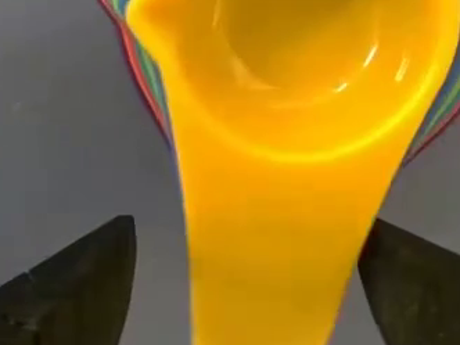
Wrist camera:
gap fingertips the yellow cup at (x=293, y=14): 2 in
